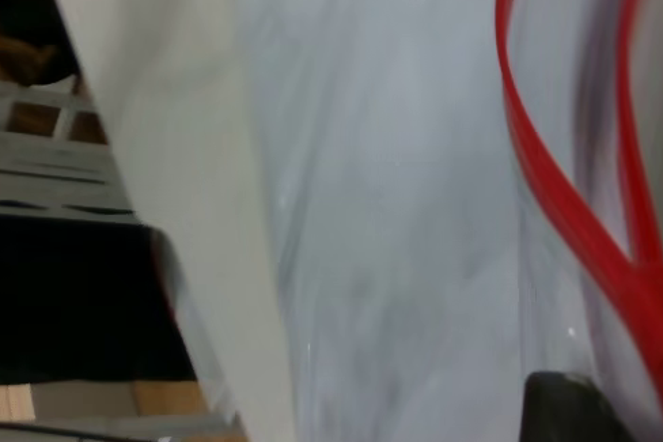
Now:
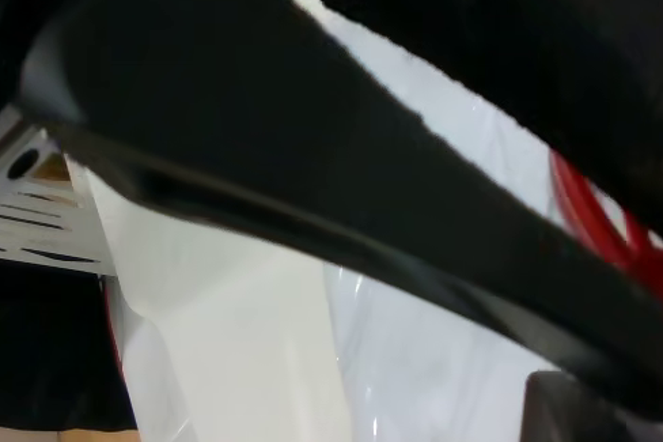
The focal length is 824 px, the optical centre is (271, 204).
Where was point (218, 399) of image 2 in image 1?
[230, 293]
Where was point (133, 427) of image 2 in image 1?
[193, 377]
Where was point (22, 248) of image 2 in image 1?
[62, 205]
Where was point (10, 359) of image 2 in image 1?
[63, 317]
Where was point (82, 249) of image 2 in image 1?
[120, 200]
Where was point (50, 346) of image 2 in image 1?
[103, 301]
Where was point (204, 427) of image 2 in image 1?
[220, 326]
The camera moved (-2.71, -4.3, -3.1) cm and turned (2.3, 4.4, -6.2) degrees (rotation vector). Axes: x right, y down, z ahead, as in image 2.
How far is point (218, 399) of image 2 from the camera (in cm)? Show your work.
Match in image 1: (230, 293)
Lens distortion: small
Without the rotation = (230, 293) rotated by (-2.3, -4.4, 6.2) degrees = (155, 319)
Parallax in y = 319 − 399 = -80 px
Pixels from centre = 319 − 204 = 115 px
Depth = (focal length × move down − pixels from centre × move ahead) ÷ parallax = (824 × (-4.3) − 115 × (-3.1)) ÷ (-80) = (-3543.2 − (-356.5)) ÷ (-80) = -3186.7 ÷ (-80) = 39.8 cm
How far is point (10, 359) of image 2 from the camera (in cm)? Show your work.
Match in image 1: (63, 317)
Lens distortion: small
Without the rotation = (63, 317) rotated by (-2.3, -4.4, 6.2) degrees = (-20, 327)
Parallax in y = 327 − 359 = -32 px
Pixels from centre = 327 − 204 = 123 px
Depth = (focal length × move down − pixels from centre × move ahead) ÷ parallax = (824 × (-4.3) − 123 × (-3.1)) ÷ (-32) = (-3543.2 − (-381.3)) ÷ (-32) = -3161.9 ÷ (-32) = 98.8 cm
